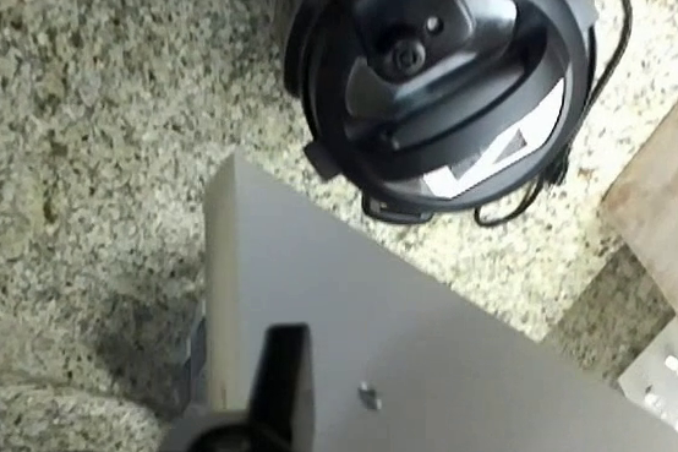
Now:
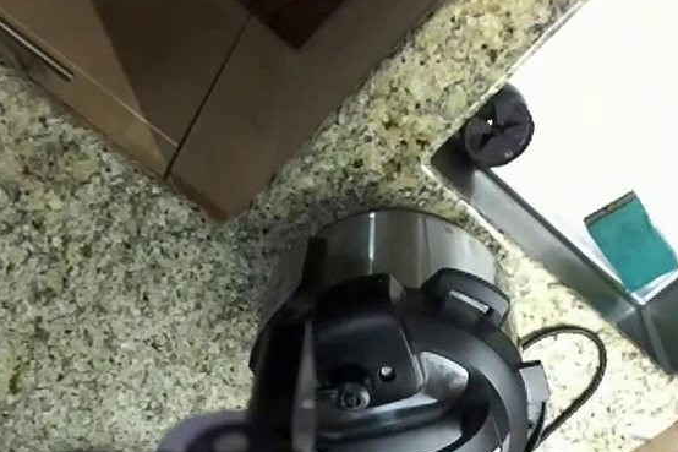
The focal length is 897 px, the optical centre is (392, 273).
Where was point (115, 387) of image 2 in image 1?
[150, 186]
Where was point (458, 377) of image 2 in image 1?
[503, 20]
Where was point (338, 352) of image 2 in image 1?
[377, 17]
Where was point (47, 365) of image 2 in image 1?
[74, 182]
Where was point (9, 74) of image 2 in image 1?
out of view
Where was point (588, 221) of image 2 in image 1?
out of view
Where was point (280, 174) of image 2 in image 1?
out of view
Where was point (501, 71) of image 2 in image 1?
out of view
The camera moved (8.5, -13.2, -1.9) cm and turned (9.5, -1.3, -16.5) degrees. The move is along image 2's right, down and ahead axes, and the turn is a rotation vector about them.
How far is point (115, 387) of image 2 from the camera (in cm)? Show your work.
Same point in image 1: (150, 186)
Lens distortion: small
Corrected for the turn = (150, 186) rotated by (-9.5, 1.3, 16.5) degrees = (186, 272)
Shift in y = 272 - 387 = -115 px
Pixels from centre = 272 - 273 = -1 px
Depth = (focal length × move down - pixels from centre × move ahead) / shift = (897 × (-13.2) - (-1) × (-1.9)) / (-115) = (-11840.4 - 1.9) / (-115) = -11842.3 / (-115) = 103.0 cm
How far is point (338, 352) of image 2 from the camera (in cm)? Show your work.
Same point in image 1: (377, 17)
Lens distortion: small
Corrected for the turn = (377, 17) rotated by (-9.5, 1.3, 16.5) degrees = (447, 179)
Shift in y = 179 - 352 = -173 px
Pixels from centre = 179 - 273 = -94 px
Depth = (focal length × move down - pixels from centre × move ahead) / shift = (897 × (-13.2) - (-94) × (-1.9)) / (-173) = (-11840.4 - 178.6) / (-173) = -12019 / (-173) = 69.5 cm
